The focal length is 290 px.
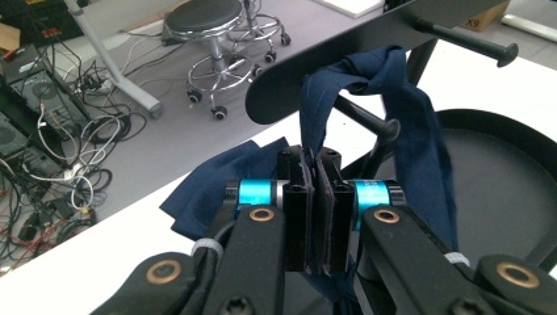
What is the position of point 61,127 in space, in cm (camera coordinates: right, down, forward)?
(-101.5, -13.8, 131.9)

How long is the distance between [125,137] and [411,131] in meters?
1.486

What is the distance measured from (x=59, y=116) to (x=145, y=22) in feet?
3.908

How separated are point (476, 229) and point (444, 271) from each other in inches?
9.62

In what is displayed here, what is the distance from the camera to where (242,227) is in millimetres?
67

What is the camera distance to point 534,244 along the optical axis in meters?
0.235

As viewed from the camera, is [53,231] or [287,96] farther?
[53,231]

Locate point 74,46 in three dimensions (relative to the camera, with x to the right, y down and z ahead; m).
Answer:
(-1.437, -0.781, 1.987)

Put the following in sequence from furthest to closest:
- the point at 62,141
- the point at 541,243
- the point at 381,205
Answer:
1. the point at 62,141
2. the point at 541,243
3. the point at 381,205

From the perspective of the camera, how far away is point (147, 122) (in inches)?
55.85

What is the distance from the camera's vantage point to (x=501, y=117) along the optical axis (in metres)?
0.288

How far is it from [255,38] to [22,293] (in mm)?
1522

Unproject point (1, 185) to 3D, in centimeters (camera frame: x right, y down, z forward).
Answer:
(-115.0, 11.7, 117.9)

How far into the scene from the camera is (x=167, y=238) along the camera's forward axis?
290 mm

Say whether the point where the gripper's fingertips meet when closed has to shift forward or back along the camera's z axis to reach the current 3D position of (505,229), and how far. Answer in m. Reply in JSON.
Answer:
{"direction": "forward", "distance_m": 0.132}

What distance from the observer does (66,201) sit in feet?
3.754

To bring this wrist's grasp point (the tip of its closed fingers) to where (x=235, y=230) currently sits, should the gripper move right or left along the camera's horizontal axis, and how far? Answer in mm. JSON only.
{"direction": "left", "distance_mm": 19}

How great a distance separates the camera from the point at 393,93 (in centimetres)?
10.0

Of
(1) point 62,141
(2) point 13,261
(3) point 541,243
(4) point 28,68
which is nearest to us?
(3) point 541,243

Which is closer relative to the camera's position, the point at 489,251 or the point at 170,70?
the point at 489,251

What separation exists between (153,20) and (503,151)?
2453 millimetres

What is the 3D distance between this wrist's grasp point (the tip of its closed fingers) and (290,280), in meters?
0.155

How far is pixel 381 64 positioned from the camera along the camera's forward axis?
94 millimetres

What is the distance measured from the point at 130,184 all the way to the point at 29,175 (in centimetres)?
41.0

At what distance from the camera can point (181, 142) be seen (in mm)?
1303

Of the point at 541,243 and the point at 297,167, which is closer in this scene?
the point at 297,167

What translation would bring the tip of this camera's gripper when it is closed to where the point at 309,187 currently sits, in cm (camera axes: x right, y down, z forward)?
(-0.1, 0.1, -2.9)
